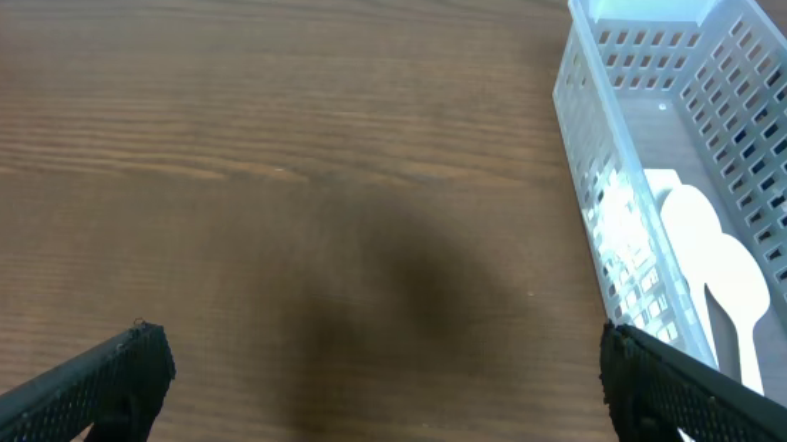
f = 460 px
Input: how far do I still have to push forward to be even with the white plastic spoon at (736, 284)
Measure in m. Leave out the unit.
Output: 0.160
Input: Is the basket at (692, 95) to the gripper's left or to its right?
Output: right
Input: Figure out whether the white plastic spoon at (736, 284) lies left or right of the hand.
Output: right
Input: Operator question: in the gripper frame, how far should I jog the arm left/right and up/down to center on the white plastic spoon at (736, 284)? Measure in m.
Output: 0.221 right, then 0.109 down
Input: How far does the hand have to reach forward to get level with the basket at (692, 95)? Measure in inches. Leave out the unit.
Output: 11.6
